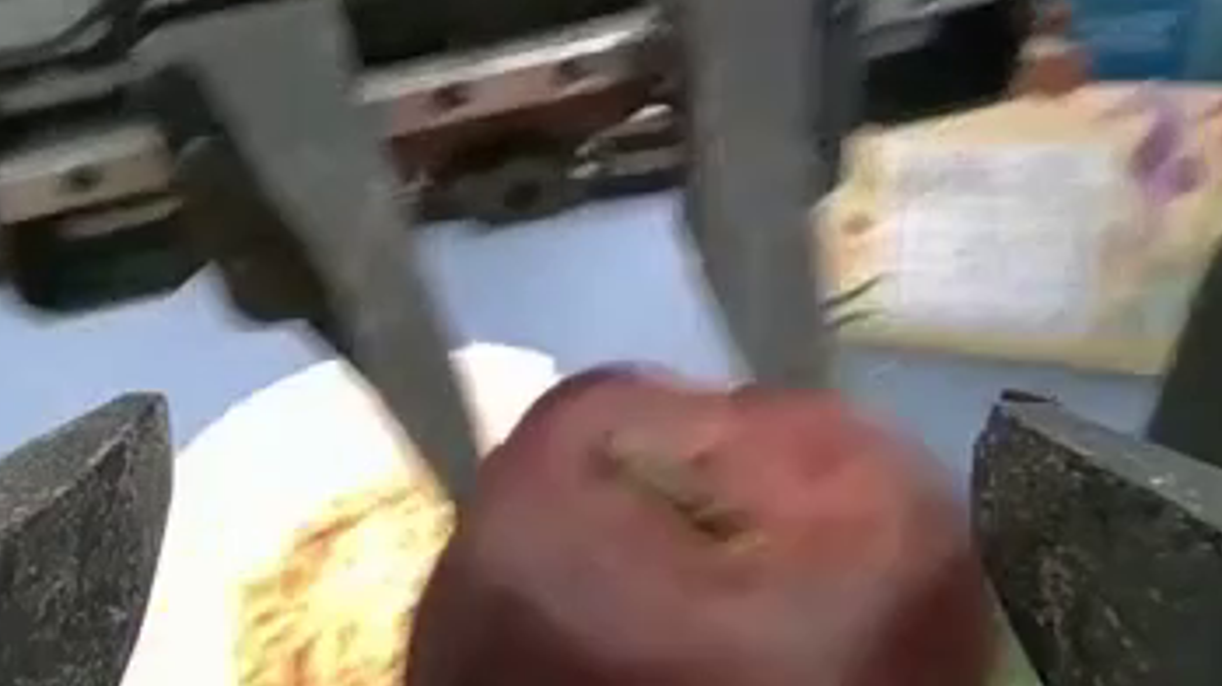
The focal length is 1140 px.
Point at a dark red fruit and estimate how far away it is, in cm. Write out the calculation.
Location: (702, 638)
Edges: (418, 617), (989, 617)
Size in the image = 989 - 418 = 571 px
True size ≈ 5.1 cm
Depth = focal length × true size / size in the image = 1140 × 5.1 / 571 = 10.2 cm
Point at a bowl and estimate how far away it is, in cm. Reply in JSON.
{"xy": [302, 442], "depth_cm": 43.3}
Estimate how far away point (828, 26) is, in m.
0.152
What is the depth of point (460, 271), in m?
0.652
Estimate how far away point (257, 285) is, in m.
0.177
